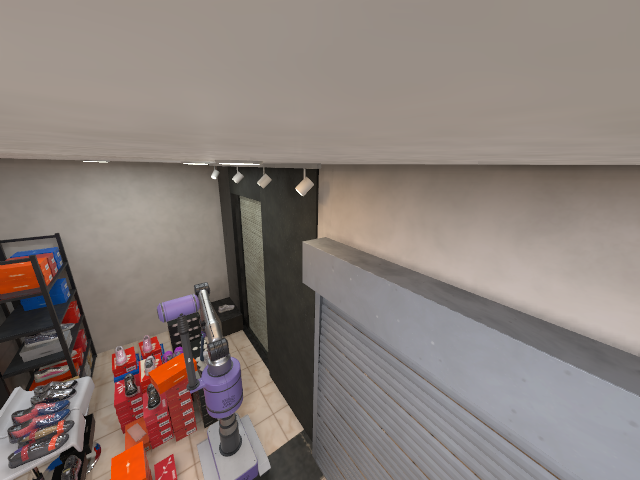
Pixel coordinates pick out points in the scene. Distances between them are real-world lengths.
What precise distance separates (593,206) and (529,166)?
197 millimetres

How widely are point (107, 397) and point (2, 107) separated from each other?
13.421 ft

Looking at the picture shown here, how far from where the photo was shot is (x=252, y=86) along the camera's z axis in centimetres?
7.8

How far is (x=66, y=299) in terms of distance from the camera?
2796 millimetres

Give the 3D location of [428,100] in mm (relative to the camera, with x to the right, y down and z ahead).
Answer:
(41, -53, 89)

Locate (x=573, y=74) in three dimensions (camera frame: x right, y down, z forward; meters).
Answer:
(0.068, -0.044, 0.063)

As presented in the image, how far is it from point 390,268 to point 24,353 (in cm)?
368.3

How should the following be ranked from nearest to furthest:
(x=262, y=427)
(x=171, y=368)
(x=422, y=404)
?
1. (x=422, y=404)
2. (x=171, y=368)
3. (x=262, y=427)

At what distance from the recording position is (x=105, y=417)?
2.60 meters

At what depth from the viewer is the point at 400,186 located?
45.44 inches

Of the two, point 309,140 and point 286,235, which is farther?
point 286,235

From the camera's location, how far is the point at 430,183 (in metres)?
1.03

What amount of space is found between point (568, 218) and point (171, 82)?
1.02 m

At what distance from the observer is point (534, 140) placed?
0.19 meters

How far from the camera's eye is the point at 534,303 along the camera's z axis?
0.81m

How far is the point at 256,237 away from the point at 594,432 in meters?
3.00

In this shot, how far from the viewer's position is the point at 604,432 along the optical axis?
1.911 feet

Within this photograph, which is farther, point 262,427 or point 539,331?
point 262,427

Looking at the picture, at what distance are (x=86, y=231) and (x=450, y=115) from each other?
4274 mm

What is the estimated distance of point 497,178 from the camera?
839mm

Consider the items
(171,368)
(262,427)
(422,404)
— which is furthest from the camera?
(262,427)

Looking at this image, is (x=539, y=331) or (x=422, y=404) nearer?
(x=539, y=331)

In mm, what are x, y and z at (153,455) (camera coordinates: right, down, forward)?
(-1598, 2069, 2268)
